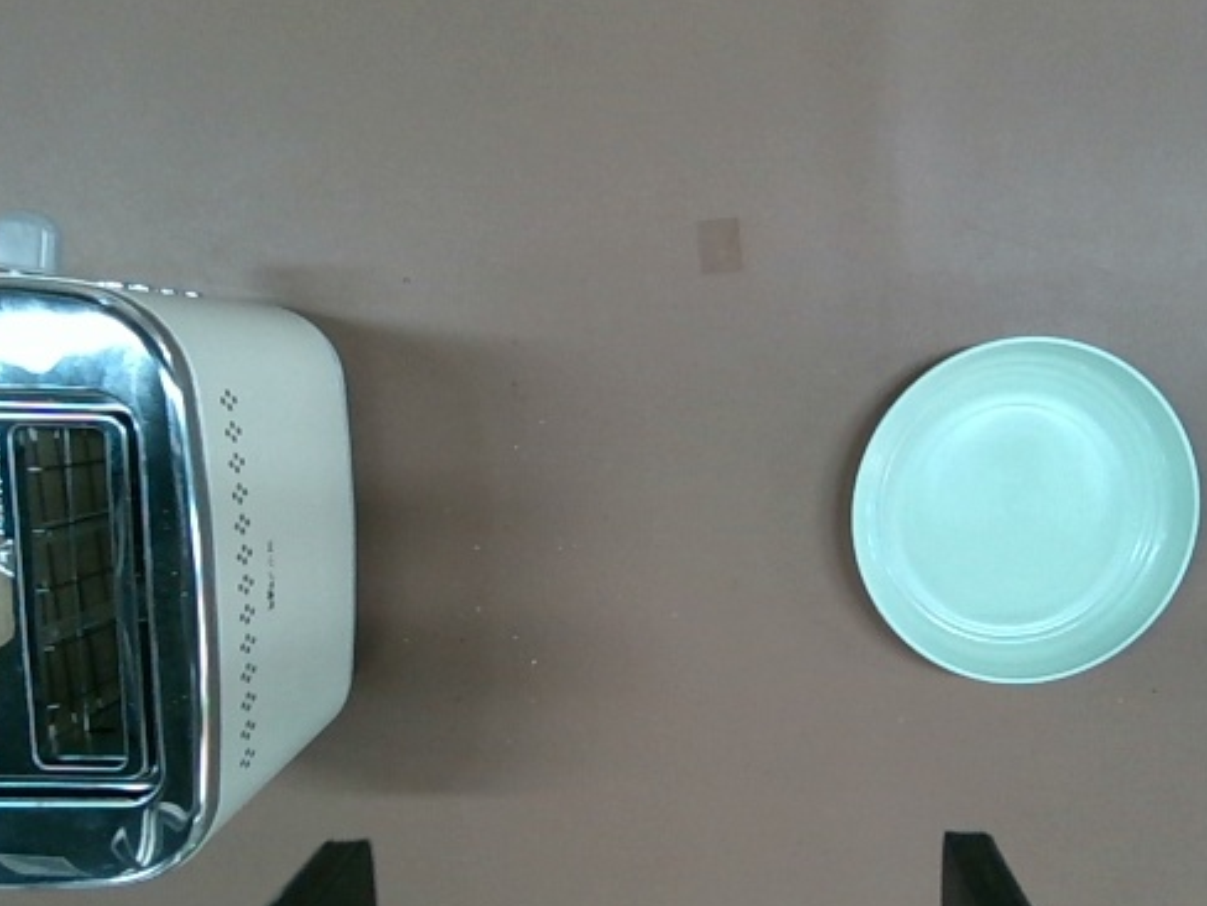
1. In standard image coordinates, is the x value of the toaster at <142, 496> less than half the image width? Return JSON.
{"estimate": "yes"}
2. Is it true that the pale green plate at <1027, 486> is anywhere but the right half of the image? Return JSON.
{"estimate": "no"}
